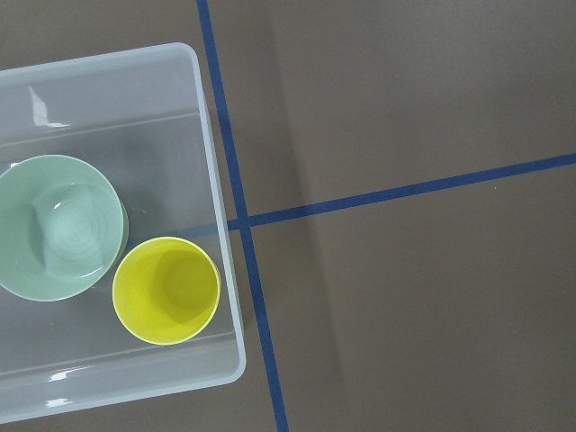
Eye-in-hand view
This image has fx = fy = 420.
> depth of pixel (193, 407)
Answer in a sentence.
From where the picture was taken, pixel (193, 407) is about 37.6 cm away.
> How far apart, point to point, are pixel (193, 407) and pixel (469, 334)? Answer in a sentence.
Pixel (193, 407) and pixel (469, 334) sit about 26.1 cm from each other.
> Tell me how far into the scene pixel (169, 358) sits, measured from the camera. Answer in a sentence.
The camera is separated from pixel (169, 358) by 37.0 cm.
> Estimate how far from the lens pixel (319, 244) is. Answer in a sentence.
The camera depth at pixel (319, 244) is 39.2 cm.
